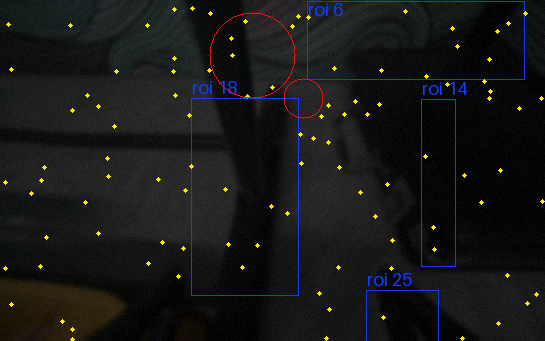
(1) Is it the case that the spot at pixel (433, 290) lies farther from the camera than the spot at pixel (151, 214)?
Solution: nope
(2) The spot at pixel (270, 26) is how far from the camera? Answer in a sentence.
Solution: The z-distance from the camera to the spot at pixel (270, 26) is 371 mm.
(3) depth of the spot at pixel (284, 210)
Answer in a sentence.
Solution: The range from the camera to the spot at pixel (284, 210) is 215 mm.
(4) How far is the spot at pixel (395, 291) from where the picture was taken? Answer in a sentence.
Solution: From where the picture was taken, the spot at pixel (395, 291) is about 73 mm away.
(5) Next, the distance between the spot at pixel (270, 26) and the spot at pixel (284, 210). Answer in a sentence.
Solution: As the crow flies, the spot at pixel (270, 26) to the spot at pixel (284, 210) is 339 mm.
